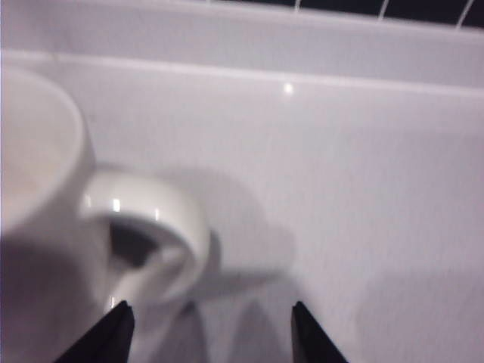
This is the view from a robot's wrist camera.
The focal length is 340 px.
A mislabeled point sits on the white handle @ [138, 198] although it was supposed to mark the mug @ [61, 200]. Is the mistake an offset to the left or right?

right

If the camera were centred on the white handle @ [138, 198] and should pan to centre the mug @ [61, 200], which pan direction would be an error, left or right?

right

